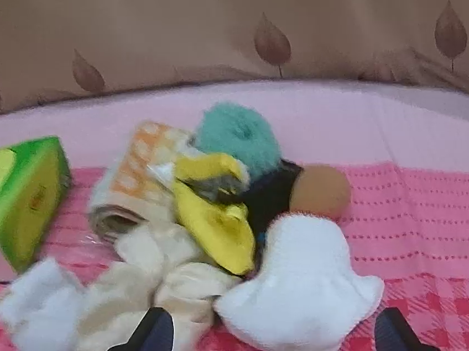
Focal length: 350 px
Could you work out the distance between the white cloth at pixel [305, 301] and the towel at pixel [127, 196]?
Answer: roughly 128 millimetres
Determine whether the white cloth at pixel [305, 301] is narrower than 31 millimetres. (yes/no)
Answer: no
What's the camera depth reading for the yellow cloth at pixel [222, 230]?
Answer: Depth: 190 millimetres.
farther from camera: the towel at pixel [127, 196] or the white cloth at pixel [305, 301]?
Answer: It would be the towel.
